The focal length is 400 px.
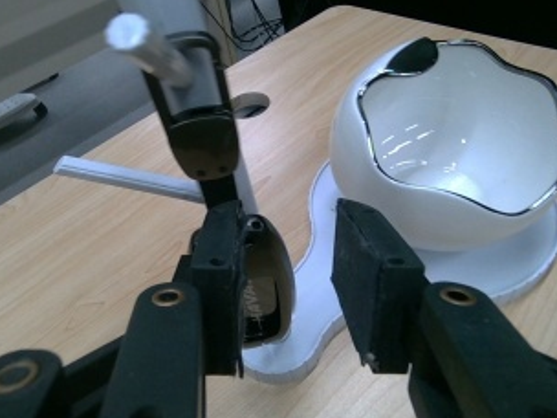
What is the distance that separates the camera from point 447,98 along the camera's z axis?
0.287 metres

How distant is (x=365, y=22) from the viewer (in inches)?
20.51

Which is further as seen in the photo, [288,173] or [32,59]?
[32,59]

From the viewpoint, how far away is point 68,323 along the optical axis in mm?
277

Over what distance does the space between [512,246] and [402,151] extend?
0.093 m

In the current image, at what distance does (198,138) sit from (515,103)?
234mm

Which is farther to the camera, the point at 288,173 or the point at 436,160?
the point at 288,173

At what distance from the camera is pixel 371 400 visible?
22.2cm

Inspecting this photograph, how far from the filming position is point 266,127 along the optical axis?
1.315 ft

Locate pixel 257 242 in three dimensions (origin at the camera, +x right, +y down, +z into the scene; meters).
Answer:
(-0.008, 0.012, 0.146)

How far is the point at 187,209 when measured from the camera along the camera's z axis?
1.103 feet

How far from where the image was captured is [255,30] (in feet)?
6.516

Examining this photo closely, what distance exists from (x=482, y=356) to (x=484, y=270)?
219 mm

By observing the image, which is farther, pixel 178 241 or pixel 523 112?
pixel 178 241

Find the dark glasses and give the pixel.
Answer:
[261, 283]

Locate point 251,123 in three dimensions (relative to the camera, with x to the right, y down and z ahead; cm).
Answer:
(-2.8, -8.7, 40.7)

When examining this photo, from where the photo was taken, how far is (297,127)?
0.395 meters

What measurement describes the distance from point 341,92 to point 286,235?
7.69 inches
